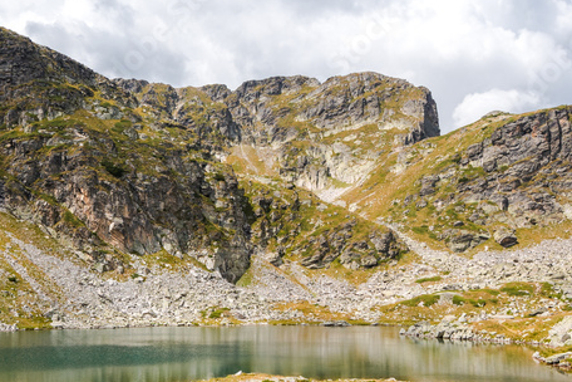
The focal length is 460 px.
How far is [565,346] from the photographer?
266 ft

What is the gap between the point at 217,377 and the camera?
5154 centimetres

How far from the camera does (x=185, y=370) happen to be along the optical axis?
188 ft

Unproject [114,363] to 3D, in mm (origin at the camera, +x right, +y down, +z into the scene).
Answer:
(-25174, 25417, 60366)

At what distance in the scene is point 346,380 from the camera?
51413mm

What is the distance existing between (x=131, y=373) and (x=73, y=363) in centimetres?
1196

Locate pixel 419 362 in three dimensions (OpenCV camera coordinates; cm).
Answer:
(2115, 2868, 7274)

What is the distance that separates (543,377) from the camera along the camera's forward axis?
196ft

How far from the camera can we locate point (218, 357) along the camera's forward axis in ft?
230

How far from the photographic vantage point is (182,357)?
226 ft

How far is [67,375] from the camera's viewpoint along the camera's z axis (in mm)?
50791

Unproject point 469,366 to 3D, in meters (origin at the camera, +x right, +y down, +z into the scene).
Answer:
(27.53, 27.64, 69.19)

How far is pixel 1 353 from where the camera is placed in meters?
64.6
